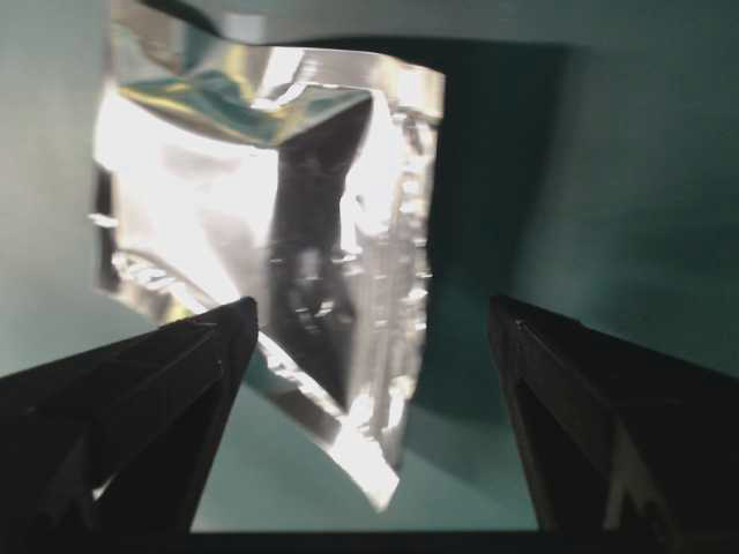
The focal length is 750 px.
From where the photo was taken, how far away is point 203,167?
0.25 meters

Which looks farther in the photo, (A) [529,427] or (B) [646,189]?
(B) [646,189]

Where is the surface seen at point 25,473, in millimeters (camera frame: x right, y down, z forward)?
(-39, 21, 86)

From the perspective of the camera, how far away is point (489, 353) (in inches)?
7.67

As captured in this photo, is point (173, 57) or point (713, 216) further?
point (173, 57)

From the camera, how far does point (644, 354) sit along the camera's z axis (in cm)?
11.0

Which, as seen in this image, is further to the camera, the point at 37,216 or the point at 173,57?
the point at 37,216

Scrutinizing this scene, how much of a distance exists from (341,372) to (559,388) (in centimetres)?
11.7

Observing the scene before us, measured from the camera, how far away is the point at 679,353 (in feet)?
0.52

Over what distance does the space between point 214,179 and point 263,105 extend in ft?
0.12

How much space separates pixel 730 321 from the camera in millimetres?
149

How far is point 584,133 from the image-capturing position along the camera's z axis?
0.534ft

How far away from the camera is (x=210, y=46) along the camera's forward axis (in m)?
0.25

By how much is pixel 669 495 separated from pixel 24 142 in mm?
371

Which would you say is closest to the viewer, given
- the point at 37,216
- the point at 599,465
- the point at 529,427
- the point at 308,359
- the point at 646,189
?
the point at 599,465

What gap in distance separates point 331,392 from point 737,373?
11.9 centimetres

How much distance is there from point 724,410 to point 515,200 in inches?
3.83

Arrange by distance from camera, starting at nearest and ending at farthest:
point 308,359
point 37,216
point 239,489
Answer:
point 308,359 < point 239,489 < point 37,216

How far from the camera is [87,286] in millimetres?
362

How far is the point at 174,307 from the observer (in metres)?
0.29

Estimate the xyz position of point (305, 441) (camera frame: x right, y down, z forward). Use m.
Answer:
(-0.021, 0.054, 0.262)

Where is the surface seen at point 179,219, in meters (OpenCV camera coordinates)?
(-0.067, -0.025, 0.271)

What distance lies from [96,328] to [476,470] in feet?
0.75
